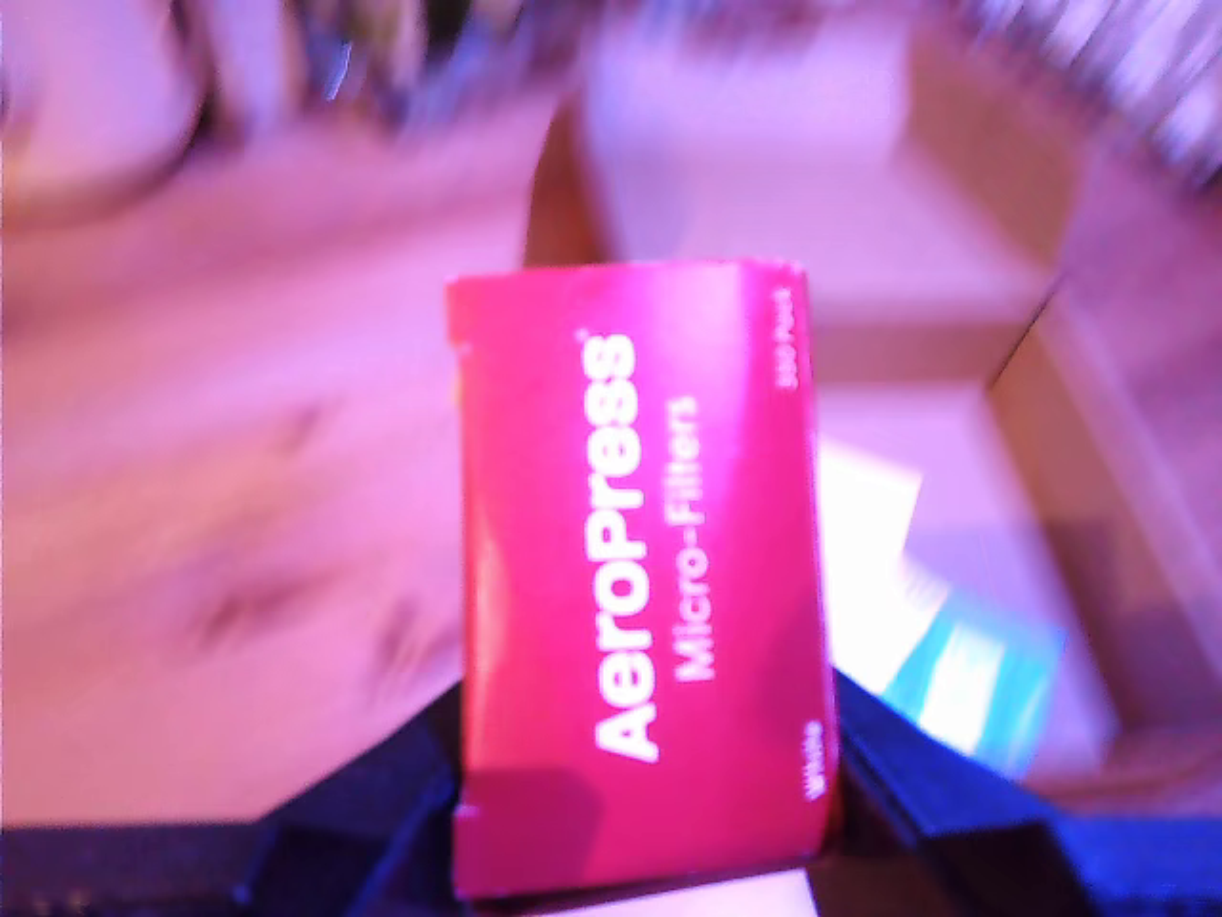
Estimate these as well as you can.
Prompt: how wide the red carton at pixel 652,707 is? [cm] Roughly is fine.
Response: Around 3 cm

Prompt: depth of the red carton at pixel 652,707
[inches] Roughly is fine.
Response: Around 3 in

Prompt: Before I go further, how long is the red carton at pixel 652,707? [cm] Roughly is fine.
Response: Around 6 cm

